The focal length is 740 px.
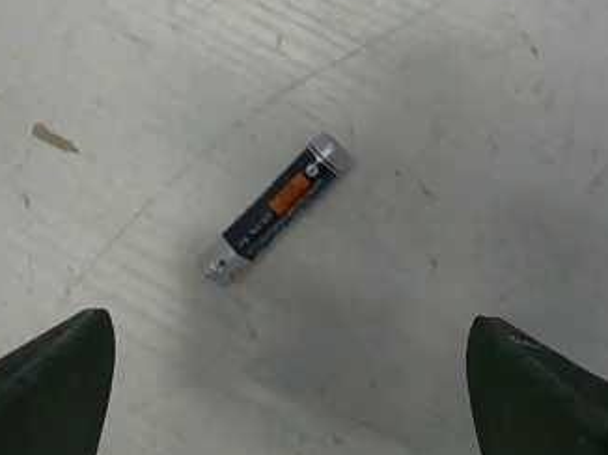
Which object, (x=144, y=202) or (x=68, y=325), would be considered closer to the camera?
(x=68, y=325)

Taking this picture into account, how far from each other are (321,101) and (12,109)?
7.6cm

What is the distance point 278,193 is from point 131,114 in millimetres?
41

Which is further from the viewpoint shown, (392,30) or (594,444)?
(392,30)

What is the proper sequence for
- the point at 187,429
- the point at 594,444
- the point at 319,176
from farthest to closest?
the point at 187,429 > the point at 319,176 > the point at 594,444

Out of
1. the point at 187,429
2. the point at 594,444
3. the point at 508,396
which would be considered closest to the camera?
the point at 594,444

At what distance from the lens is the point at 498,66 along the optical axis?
6.49 inches

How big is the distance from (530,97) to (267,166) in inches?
2.44

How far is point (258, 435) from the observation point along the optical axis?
0.607 ft

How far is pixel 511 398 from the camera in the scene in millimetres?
117

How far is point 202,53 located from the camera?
17.1 centimetres

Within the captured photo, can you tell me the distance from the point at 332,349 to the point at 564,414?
0.089 m

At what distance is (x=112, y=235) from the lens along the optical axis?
7.12 inches

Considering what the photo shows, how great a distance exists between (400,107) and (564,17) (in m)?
0.041

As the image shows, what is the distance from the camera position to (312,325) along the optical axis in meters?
0.179

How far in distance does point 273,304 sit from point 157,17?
7.3 centimetres

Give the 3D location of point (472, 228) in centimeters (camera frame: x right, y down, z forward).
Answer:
(3.9, 0.0, 17.1)

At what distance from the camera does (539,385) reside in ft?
0.341

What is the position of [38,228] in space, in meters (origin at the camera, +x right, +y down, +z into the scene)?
(-0.066, 0.000, 0.183)

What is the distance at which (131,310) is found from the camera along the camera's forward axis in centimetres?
18.3

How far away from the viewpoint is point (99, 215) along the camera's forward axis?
180mm

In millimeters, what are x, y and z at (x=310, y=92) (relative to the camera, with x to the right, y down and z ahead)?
(1, -31, 170)

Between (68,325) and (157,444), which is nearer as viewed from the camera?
(68,325)
